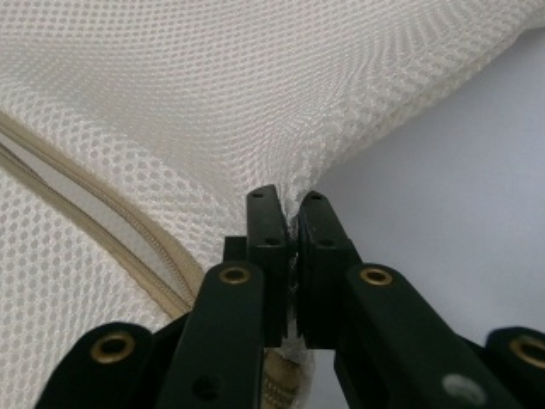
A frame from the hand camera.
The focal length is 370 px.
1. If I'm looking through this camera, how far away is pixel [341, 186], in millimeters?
About 163 millimeters
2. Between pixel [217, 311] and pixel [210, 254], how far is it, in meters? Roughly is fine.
About 0.04 meters
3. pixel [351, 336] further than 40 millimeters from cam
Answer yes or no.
Yes
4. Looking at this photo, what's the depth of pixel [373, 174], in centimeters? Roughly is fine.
About 16 centimeters
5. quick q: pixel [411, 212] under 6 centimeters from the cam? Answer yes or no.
No
